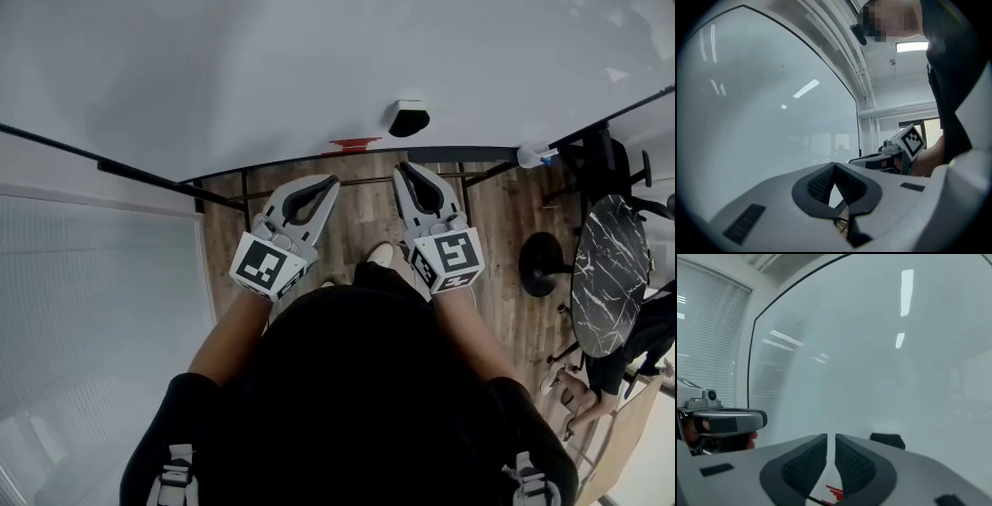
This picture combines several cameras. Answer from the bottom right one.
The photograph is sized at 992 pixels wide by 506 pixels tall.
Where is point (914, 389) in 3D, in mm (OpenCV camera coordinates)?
(157, 17, 182)

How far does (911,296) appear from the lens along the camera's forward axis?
0.19 m

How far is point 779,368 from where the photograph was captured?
14.57 inches

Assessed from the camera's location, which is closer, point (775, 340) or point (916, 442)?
point (916, 442)

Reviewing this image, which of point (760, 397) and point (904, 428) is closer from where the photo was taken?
point (904, 428)

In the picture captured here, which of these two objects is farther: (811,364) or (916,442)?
(811,364)

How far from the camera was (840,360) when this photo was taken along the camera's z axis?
0.26m

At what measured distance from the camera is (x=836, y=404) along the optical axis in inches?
9.94

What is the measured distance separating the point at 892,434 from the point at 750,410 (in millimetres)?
249

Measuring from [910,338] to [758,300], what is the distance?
4.730 feet

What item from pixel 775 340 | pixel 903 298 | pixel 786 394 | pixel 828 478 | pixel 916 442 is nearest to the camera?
pixel 916 442

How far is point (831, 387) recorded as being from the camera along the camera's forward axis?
0.26 meters

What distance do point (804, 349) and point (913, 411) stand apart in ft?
1.06

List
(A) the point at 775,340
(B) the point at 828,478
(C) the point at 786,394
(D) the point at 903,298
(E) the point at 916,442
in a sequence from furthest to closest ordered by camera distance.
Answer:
(A) the point at 775,340, (C) the point at 786,394, (B) the point at 828,478, (D) the point at 903,298, (E) the point at 916,442

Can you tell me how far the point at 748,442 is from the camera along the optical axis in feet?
0.42

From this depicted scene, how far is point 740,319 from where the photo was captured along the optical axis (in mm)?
726

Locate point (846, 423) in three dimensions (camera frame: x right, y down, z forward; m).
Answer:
(0.029, 0.100, 0.236)

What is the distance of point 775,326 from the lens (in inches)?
16.39

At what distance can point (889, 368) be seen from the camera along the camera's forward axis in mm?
207

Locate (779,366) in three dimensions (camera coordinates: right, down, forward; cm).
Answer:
(-20.8, -5.1, 37.1)

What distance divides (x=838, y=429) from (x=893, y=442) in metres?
0.13

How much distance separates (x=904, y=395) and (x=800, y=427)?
11.41 inches

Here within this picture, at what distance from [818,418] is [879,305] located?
1.080 feet
